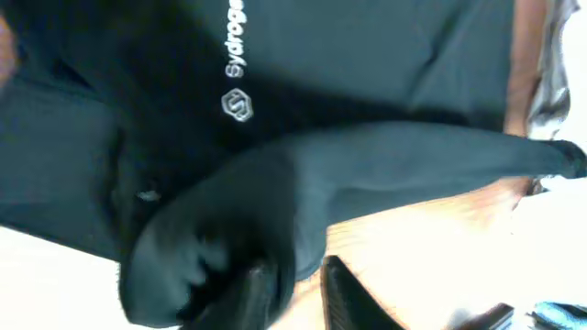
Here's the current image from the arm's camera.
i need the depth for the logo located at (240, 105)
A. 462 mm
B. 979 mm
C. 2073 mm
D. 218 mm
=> D
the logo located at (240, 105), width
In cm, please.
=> 2.3 cm
